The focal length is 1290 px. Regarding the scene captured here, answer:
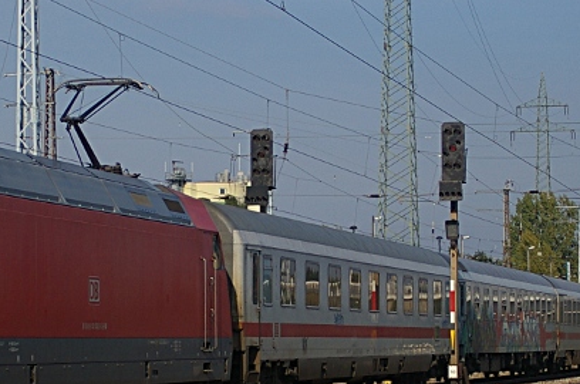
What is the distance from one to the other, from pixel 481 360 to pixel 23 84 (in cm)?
1847

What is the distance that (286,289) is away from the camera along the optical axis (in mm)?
25708

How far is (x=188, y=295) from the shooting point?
21.0 metres

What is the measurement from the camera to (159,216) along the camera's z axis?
2059cm

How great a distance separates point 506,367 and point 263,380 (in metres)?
21.1

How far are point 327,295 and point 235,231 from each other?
4.43m

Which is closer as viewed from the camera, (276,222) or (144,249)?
(144,249)

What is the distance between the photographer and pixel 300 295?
2627 cm

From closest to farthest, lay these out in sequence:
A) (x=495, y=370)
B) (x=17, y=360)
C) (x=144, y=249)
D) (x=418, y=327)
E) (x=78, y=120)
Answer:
(x=17, y=360)
(x=144, y=249)
(x=78, y=120)
(x=418, y=327)
(x=495, y=370)

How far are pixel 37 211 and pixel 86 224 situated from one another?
1328 mm

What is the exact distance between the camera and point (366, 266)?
3017 centimetres

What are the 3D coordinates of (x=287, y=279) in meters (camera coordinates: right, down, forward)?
(-0.05, 1.75, 25.80)

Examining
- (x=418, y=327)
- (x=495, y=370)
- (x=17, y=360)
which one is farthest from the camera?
(x=495, y=370)

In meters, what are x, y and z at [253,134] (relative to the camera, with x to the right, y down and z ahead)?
(-0.87, -1.36, 30.58)

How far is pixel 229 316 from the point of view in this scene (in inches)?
902

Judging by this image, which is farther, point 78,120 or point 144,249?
point 78,120

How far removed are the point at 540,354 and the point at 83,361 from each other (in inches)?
1283

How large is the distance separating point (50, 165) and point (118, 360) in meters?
3.14

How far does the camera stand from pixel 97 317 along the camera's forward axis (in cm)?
1811

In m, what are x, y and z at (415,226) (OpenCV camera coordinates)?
(4.07, 1.15, 42.34)

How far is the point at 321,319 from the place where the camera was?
27.2m

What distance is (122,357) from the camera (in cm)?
1888
